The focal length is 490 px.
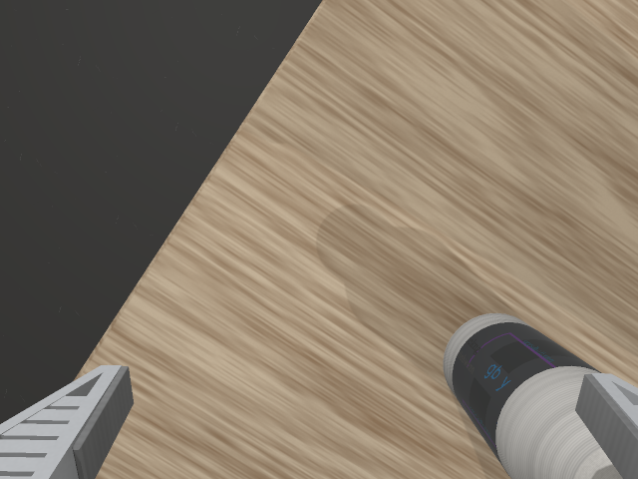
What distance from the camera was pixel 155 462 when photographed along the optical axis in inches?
9.21

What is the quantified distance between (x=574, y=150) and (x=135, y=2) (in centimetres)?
110.4

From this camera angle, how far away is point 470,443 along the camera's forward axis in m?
0.237

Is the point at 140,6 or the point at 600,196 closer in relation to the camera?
the point at 600,196

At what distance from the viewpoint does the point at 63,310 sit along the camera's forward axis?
1153 millimetres

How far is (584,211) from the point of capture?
0.224 m

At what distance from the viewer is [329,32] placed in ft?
0.695

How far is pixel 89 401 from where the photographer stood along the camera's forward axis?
95mm

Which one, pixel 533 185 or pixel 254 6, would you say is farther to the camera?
pixel 254 6

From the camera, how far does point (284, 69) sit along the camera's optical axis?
213 millimetres

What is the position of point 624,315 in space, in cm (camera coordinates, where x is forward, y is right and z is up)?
(23.1, 14.3, -3.6)

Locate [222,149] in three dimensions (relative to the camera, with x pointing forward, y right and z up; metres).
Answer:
(1.116, -0.218, 0.204)

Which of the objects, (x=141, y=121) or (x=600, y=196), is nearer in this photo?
(x=600, y=196)

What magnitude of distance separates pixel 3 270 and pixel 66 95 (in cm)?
42.9

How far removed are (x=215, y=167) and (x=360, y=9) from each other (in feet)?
0.302

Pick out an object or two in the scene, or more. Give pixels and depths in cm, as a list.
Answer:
- bottle (524, 399): 15.8 cm

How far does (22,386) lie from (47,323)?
16.8 cm

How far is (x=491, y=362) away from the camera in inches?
7.37
